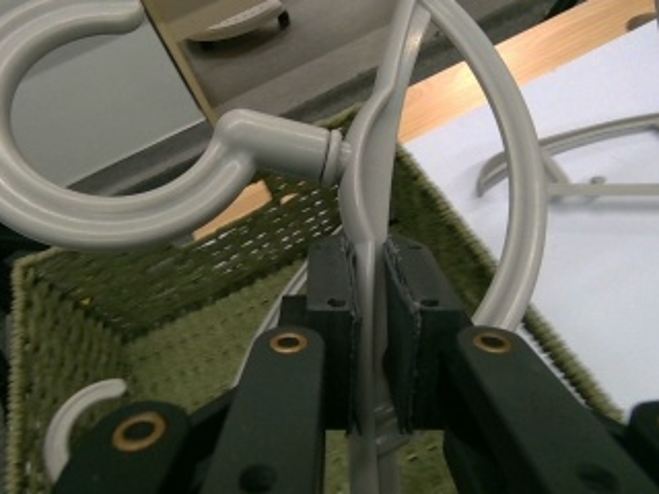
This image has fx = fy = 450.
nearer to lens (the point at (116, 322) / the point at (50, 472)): The point at (50, 472)
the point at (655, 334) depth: 296 mm
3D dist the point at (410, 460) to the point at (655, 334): 181 mm
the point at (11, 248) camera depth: 1126 mm
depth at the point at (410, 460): 279 mm
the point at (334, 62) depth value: 1561 mm
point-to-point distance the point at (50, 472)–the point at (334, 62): 1545 mm
